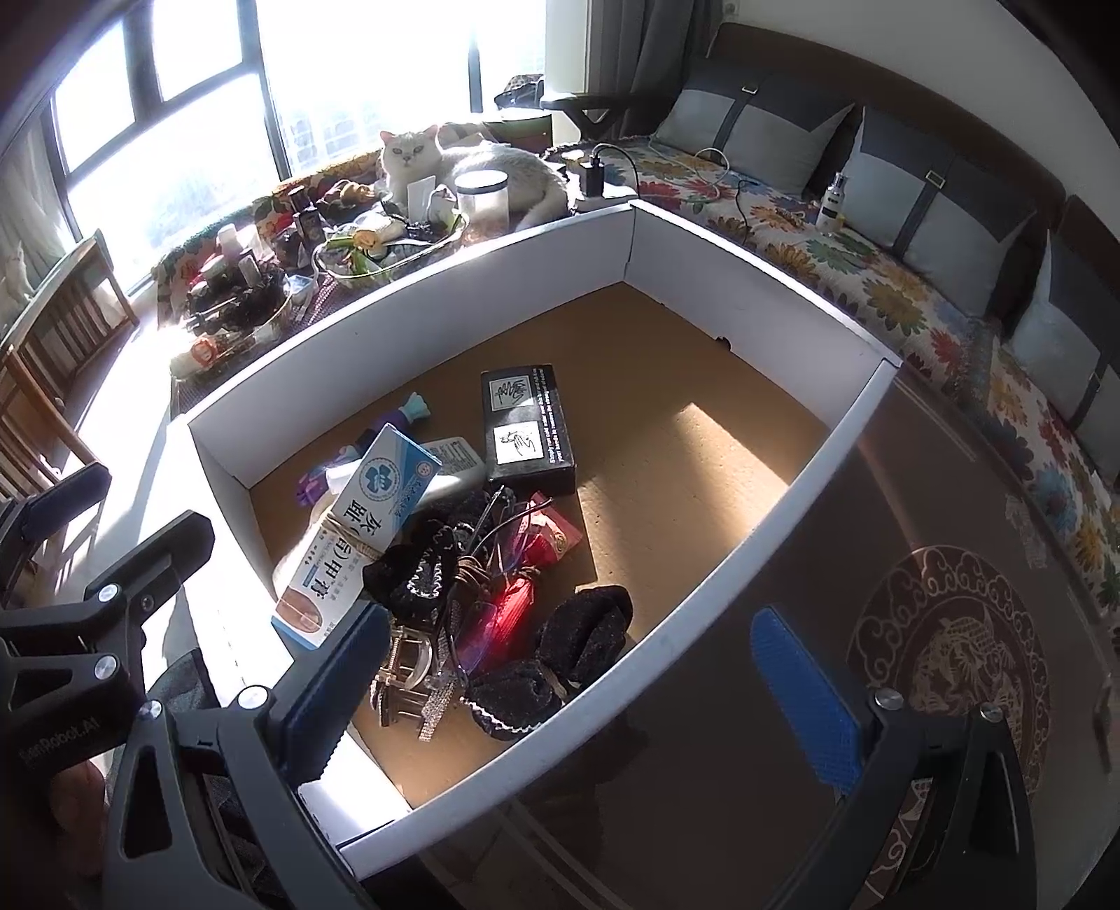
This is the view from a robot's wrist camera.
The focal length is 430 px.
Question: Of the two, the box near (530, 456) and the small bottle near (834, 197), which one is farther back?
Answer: the small bottle

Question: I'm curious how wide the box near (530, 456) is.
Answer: 55 mm

